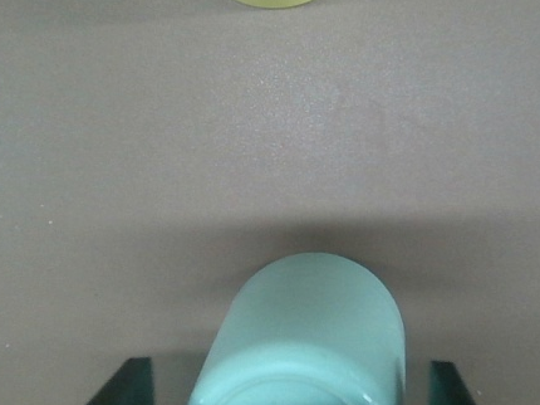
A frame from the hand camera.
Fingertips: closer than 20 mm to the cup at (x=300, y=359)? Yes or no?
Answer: No
